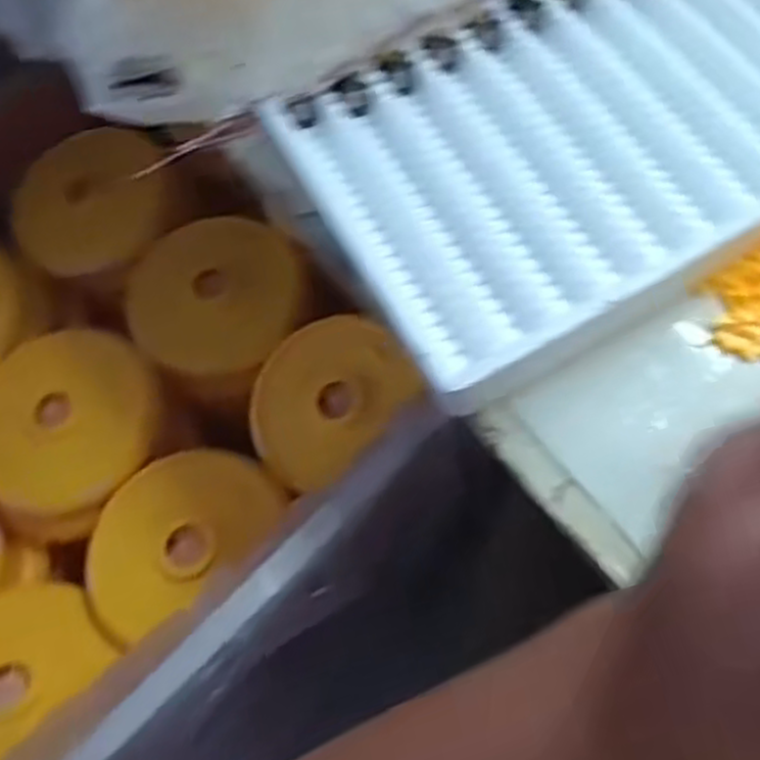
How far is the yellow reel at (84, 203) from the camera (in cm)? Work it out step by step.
Opposite edges: (11, 205), (174, 205)
Real size ≈ 18.2 cm
Apparent size = 174 - 11 = 163 px
Focal length ≈ 790 px
Distance = focal length · real size / apparent size = 790 · 18.2 / 163 = 88.2 cm
